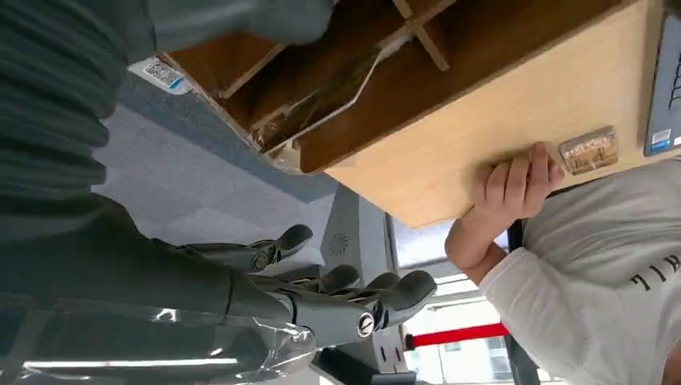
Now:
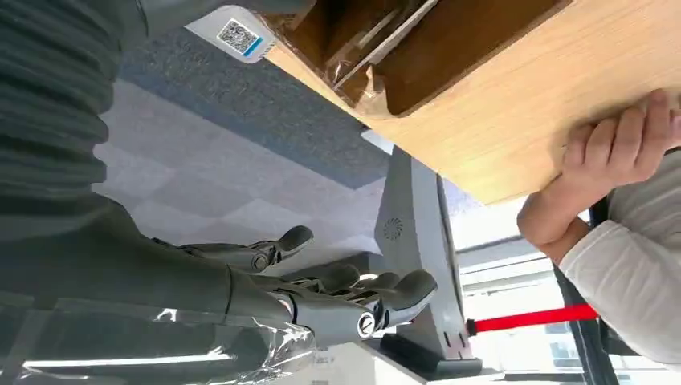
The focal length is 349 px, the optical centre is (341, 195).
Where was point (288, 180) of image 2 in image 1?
[240, 190]
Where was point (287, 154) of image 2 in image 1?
[240, 164]
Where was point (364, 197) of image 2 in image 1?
[316, 211]
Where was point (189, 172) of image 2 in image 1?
[135, 176]
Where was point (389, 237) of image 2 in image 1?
[335, 251]
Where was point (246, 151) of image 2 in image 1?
[198, 159]
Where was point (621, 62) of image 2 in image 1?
[508, 117]
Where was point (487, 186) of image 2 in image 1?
[411, 212]
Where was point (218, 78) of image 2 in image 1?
hidden
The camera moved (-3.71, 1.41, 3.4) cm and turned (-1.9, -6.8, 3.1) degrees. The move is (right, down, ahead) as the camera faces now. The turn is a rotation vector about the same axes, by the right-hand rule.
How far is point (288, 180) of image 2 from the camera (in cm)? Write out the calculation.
In image 1: (240, 190)
Lens distortion: small
With the camera's turn undone = (240, 190) rotated by (1.9, 6.8, -3.1) degrees = (283, 183)
Parallax in x = 283 - 288 = -5 px, too small to triangulate
Depth ≈ 218.5 cm
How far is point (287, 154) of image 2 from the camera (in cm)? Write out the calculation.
In image 1: (240, 164)
Lens distortion: small
With the camera's turn undone = (240, 164) rotated by (1.9, 6.8, -3.1) degrees = (282, 158)
Parallax in x = 282 - 287 = -5 px, too small to triangulate
Depth ≈ 190.0 cm
